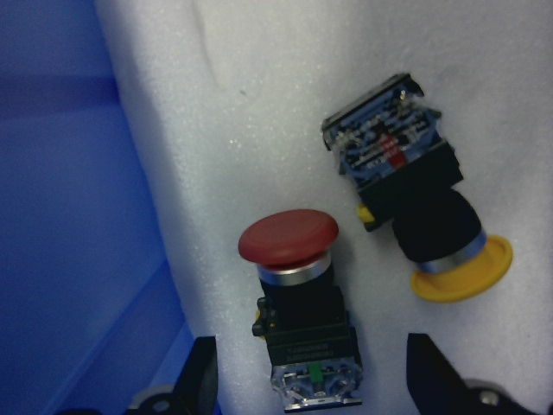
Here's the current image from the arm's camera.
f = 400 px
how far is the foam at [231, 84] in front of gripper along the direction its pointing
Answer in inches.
1 in.
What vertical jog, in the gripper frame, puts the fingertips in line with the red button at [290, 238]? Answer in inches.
Up: 2 in.
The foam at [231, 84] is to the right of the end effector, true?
No.
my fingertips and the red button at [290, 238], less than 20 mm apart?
No.
